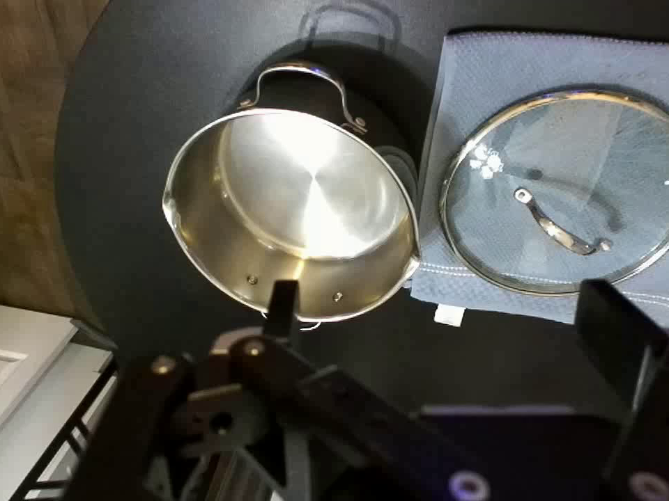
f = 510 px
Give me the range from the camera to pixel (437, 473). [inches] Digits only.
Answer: 2.8
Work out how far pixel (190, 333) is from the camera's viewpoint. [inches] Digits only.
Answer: 31.9
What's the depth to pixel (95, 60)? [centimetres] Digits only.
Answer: 56.1
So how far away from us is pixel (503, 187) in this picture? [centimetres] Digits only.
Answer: 54.6
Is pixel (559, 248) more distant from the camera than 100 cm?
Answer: No.
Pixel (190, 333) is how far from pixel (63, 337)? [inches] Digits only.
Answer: 69.3
